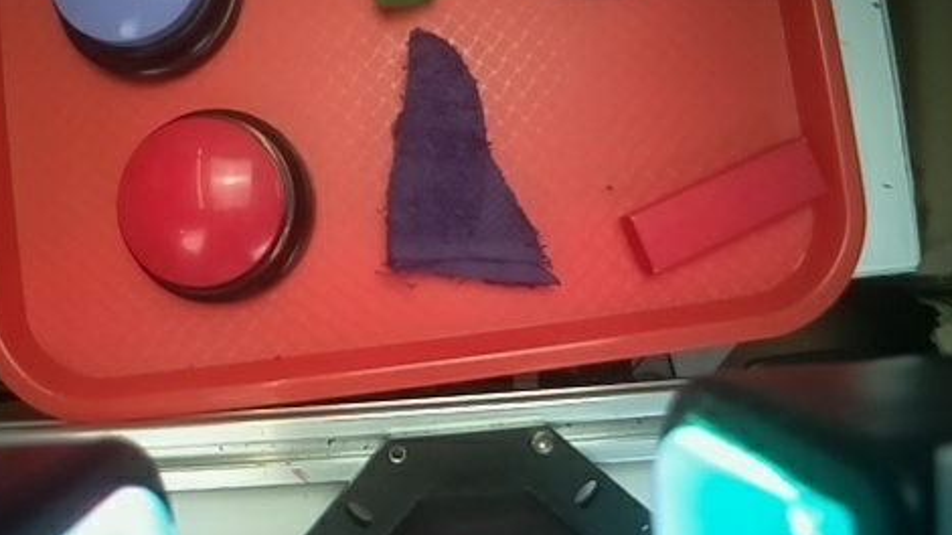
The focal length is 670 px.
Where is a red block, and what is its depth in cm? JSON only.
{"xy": [724, 205], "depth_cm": 29.8}
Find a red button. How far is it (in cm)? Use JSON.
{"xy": [209, 197], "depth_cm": 27.7}
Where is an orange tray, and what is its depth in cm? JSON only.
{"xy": [13, 333], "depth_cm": 29.6}
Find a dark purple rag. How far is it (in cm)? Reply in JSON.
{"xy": [452, 181], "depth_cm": 29.0}
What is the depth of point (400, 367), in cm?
29.5
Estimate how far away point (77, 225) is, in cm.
30.8
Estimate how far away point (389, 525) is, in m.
0.27
